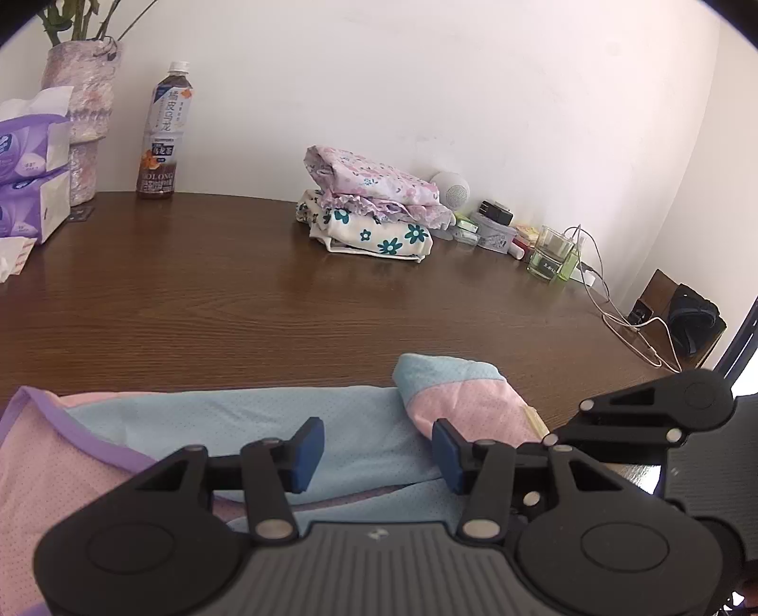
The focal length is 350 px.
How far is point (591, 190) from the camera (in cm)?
87.5
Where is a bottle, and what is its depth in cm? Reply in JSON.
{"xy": [172, 95], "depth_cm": 32.7}
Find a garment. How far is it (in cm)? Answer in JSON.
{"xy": [338, 230], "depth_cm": 40.8}
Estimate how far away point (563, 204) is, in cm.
86.7
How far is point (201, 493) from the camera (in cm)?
7.1
